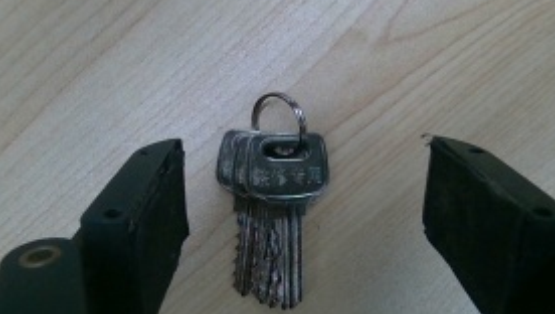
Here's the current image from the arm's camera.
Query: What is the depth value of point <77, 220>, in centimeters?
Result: 13.9 cm, roughly.
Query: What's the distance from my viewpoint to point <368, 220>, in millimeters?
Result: 137 mm or so.
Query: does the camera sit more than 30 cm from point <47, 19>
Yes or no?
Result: No.
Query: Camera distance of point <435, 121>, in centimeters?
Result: About 13.6 cm from the camera.
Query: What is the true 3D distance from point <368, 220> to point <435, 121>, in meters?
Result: About 0.037 m apart.
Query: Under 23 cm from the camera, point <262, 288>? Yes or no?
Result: Yes.
